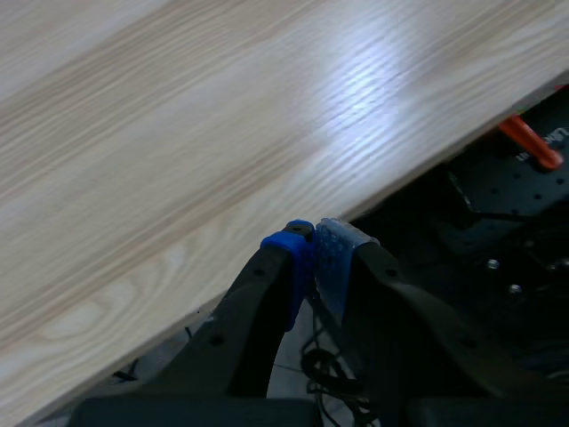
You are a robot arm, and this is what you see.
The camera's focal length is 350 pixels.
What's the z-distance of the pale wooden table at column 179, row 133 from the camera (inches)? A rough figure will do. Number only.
8
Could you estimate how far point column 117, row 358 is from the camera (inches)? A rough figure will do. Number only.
7
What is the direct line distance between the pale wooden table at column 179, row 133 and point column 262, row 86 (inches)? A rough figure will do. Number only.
2
